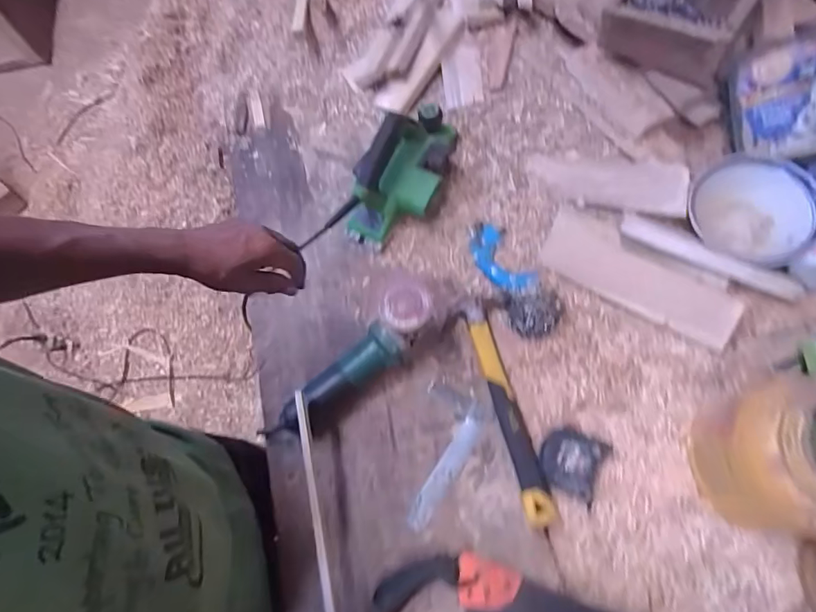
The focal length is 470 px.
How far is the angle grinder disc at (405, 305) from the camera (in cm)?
62.9
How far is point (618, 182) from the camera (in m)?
0.737
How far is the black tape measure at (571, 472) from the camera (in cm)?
63.5
